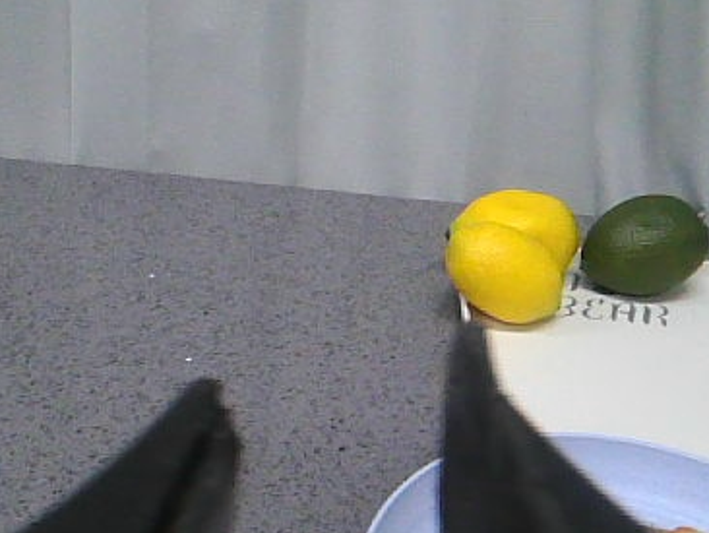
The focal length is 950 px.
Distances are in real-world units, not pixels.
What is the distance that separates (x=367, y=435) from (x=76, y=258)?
257 mm

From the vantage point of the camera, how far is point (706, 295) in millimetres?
679

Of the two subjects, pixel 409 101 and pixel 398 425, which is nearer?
pixel 398 425

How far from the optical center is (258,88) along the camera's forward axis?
0.754 meters

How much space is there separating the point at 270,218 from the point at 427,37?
18.6 centimetres

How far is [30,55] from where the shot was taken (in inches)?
29.15

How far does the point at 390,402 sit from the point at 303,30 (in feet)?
1.120

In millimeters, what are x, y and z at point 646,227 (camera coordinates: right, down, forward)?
(193, -26, 628)

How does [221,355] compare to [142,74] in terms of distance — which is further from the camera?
[142,74]

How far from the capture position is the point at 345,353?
56.0 cm

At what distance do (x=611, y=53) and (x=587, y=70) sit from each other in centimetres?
2.1

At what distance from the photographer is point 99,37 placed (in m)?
0.733

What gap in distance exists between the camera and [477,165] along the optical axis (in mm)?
781

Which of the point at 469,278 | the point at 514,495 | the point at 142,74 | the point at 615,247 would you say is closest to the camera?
the point at 514,495

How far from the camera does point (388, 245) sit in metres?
0.706

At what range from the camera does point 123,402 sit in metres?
0.496

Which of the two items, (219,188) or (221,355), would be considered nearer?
(221,355)

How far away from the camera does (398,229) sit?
2.407ft

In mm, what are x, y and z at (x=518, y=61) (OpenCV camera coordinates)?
(128, -161, 739)

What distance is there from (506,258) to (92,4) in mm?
380

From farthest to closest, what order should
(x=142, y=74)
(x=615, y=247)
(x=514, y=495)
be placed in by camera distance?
(x=142, y=74), (x=615, y=247), (x=514, y=495)

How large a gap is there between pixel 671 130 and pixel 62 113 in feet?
1.599

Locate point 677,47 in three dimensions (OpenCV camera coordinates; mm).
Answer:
(245, -167, 720)
